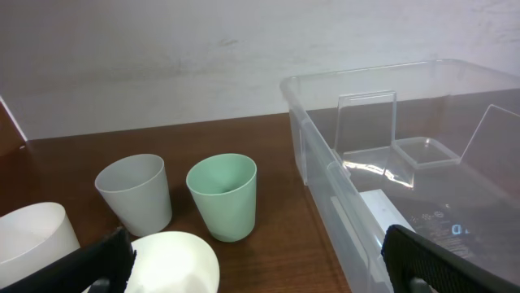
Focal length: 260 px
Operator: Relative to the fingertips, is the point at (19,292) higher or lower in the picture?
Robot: Lower.
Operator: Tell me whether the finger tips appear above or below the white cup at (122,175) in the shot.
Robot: Below.
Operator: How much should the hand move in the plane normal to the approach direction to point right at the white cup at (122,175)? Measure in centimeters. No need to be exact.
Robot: 18 cm to the left / 11 cm down.
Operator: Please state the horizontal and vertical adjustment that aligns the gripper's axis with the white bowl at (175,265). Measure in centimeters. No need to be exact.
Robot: 9 cm to the left / 16 cm down.
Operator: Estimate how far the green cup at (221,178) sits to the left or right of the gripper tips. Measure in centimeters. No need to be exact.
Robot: 5 cm to the left.
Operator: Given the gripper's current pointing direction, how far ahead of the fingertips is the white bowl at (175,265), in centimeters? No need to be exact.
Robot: 12 cm.
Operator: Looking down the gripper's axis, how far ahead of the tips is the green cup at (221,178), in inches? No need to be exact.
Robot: 8 in.
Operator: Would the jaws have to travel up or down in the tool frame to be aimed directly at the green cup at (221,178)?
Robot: Down.
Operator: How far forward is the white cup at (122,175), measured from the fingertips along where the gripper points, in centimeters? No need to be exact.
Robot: 22 cm.
